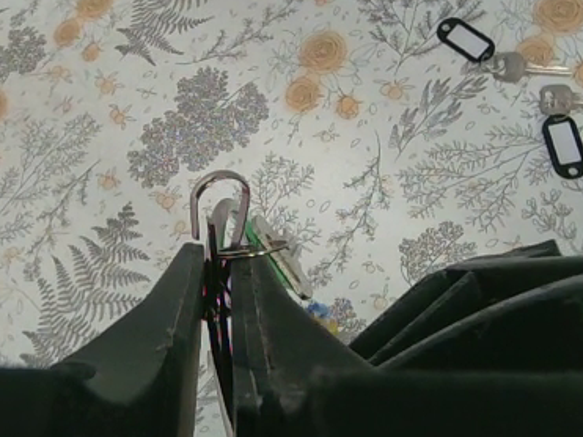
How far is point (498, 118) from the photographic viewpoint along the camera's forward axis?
463 mm

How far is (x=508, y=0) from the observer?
48.5cm

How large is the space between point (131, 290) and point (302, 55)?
0.784ft

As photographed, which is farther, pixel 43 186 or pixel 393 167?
pixel 43 186

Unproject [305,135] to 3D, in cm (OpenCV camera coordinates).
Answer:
(1.1, -6.6, 49.0)

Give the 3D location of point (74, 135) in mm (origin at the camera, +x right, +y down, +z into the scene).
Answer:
(-196, -75, 535)

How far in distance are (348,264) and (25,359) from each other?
273 millimetres

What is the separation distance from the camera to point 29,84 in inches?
22.07

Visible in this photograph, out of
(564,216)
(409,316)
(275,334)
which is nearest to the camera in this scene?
(275,334)

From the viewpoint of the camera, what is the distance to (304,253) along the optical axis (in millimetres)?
467

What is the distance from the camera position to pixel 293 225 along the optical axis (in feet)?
1.55

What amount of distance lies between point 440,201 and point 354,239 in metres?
0.07

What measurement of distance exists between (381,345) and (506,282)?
4.1cm

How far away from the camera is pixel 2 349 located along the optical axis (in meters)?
0.50

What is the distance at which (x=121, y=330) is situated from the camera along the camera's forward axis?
90 millimetres

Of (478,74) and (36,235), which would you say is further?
(36,235)

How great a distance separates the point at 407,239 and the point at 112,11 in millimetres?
349

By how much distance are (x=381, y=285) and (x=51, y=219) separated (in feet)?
0.94

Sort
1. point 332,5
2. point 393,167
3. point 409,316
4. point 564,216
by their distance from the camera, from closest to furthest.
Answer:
1. point 409,316
2. point 564,216
3. point 393,167
4. point 332,5

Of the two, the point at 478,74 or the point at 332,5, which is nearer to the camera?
the point at 478,74

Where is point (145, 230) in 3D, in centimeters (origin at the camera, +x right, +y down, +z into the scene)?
(-12.1, 1.0, 49.7)

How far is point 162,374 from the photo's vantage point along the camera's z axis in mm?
71

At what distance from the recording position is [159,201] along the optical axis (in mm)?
501
